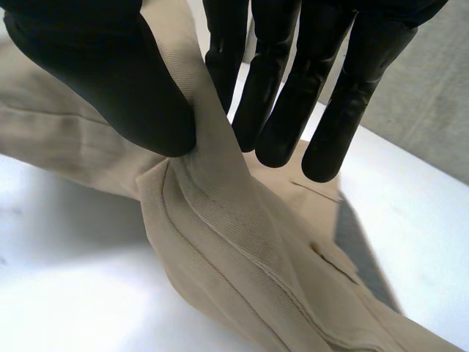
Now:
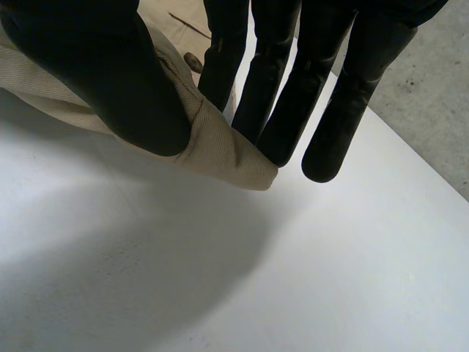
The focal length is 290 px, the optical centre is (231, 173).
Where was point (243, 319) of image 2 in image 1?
out of view
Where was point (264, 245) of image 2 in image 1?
out of view
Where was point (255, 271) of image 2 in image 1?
out of view
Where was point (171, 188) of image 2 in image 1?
out of view
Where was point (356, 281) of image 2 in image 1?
out of view
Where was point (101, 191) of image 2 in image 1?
out of view
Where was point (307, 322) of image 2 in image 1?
out of view
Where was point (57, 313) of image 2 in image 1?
out of view
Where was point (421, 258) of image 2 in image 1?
out of view
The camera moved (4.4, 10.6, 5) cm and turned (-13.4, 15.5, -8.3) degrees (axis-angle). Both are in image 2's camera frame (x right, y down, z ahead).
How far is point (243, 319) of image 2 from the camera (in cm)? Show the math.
Same point in image 1: out of view, so can't triangulate
Depth by eye ≈ 13.7 cm
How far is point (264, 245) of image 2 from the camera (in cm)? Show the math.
Same point in image 1: out of view, so can't triangulate
Depth by eye ≈ 17.5 cm
